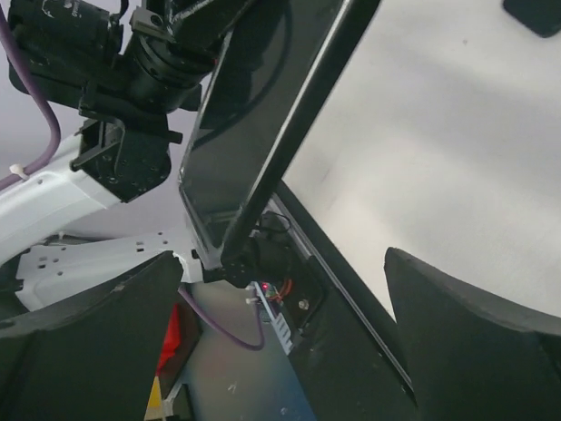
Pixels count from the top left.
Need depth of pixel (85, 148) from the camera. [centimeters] 29.1 centimeters.
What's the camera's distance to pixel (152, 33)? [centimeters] 18.6 centimeters.
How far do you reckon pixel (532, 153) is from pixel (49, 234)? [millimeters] 435 millimeters.
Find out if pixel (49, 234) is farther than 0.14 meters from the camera Yes.
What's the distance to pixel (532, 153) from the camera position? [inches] 11.4 inches.
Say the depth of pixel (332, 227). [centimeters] 47.0 centimeters.
